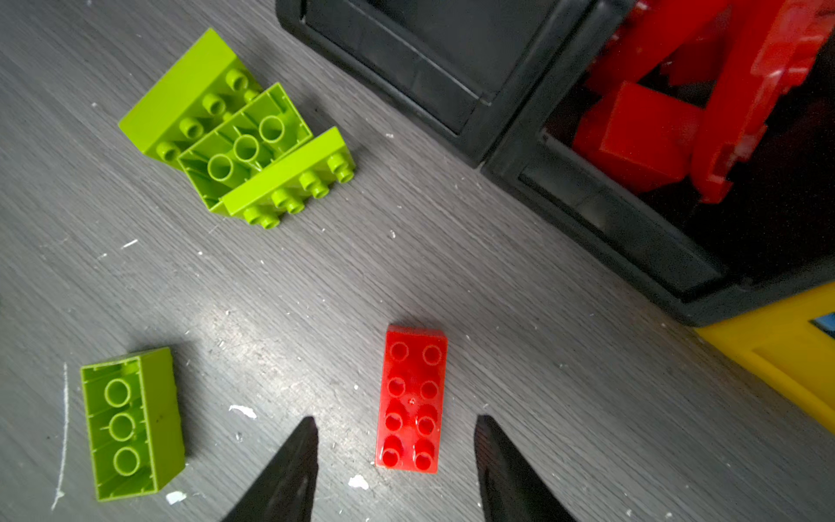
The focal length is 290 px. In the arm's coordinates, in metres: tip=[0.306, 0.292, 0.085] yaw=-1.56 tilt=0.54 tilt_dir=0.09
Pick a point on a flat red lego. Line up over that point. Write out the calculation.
Flat red lego: pixel (411, 397)
Going straight down, the gripper lands at: (411, 381)
Gap right in the image ≈ 0.000 m
Gap up in the image ≈ -0.008 m
Image right, in the arm's axes = (cos(yaw), sin(yaw)) = (cos(-1.56), sin(-1.56)) = (0.011, -1.000)
Image up, in the arm's axes = (-sin(yaw), cos(yaw)) = (1.000, 0.011)
Move = gap right · image right + gap up · image up = 0.000 · (0.011, -1.000) + (-0.008) · (1.000, 0.011) = (-0.008, 0.000) m
New position = tip + move = (0.306, 0.292) + (-0.008, 0.000) = (0.298, 0.292) m
Distance to move = √((-0.008)² + 0.000²) = 0.008 m
Lined up before moving (within 0.02 m)? 0.008 < 0.02, so yes
